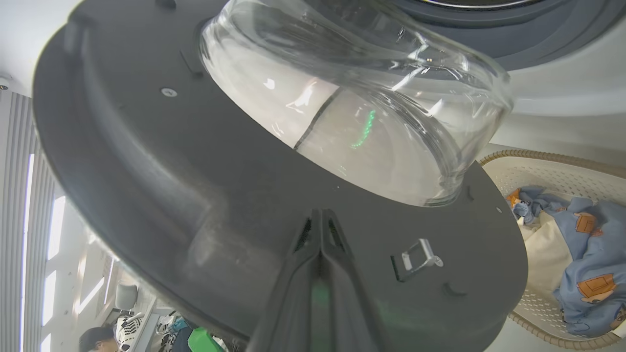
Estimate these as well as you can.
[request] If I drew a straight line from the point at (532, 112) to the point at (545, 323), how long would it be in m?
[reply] approx. 0.273 meters
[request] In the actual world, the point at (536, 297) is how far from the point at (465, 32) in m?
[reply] approx. 0.390 meters
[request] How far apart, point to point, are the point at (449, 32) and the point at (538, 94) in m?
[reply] approx. 0.133 meters
